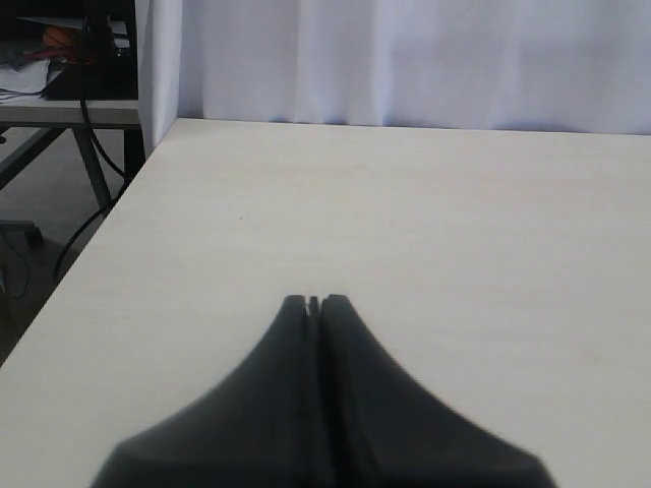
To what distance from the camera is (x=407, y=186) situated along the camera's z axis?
0.54m

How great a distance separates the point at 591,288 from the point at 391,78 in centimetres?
35.7

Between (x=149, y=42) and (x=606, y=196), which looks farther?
(x=149, y=42)

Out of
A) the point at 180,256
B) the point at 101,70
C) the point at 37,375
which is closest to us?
the point at 37,375

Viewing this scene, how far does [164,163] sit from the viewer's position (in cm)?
58.5

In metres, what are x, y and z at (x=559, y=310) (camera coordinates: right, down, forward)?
(0.178, 0.067, 0.381)

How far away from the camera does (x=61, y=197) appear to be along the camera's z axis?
177.4cm

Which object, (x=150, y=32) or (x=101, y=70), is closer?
(x=150, y=32)

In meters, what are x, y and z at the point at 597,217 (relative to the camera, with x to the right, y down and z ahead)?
(0.264, -0.004, 0.488)

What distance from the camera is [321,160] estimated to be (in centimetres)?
59.1

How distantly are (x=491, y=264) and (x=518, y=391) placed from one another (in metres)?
0.13

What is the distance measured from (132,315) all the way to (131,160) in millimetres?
478

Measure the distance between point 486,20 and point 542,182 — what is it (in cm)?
20.3

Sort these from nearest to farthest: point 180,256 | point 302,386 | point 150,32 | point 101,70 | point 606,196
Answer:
point 302,386, point 180,256, point 606,196, point 150,32, point 101,70

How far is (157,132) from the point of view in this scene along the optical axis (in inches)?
25.37

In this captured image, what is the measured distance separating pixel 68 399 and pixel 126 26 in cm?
53.0

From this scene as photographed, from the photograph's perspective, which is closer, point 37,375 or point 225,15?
point 37,375

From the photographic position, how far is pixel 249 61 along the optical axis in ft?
2.09

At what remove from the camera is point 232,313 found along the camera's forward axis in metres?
0.38

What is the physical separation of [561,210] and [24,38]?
0.91 metres

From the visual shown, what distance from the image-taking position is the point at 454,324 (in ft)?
1.21

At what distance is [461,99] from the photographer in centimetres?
64.3

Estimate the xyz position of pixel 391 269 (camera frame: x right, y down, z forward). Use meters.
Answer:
(0.057, 0.041, 0.423)
